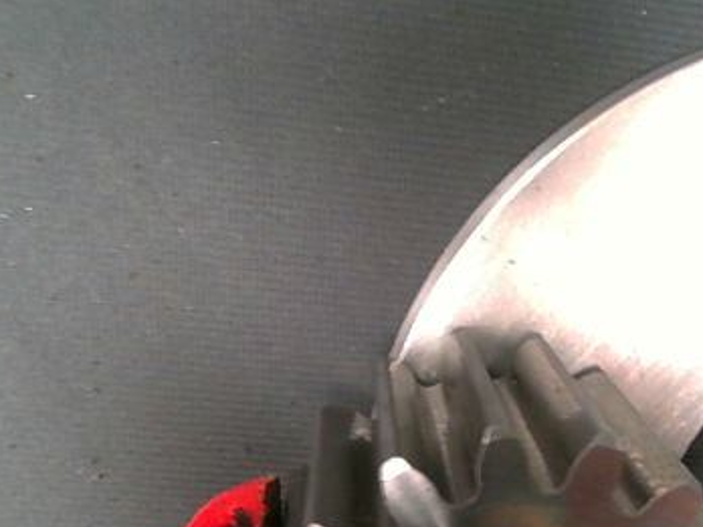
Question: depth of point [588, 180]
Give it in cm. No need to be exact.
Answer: approximately 10 centimetres

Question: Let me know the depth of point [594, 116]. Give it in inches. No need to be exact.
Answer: approximately 4 inches

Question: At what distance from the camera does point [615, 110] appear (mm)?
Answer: approximately 100 millimetres

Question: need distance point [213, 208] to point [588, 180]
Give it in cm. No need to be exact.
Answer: approximately 5 centimetres

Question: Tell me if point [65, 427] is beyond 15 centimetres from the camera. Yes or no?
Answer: no

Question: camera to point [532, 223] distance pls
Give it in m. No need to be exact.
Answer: approximately 0.10 metres

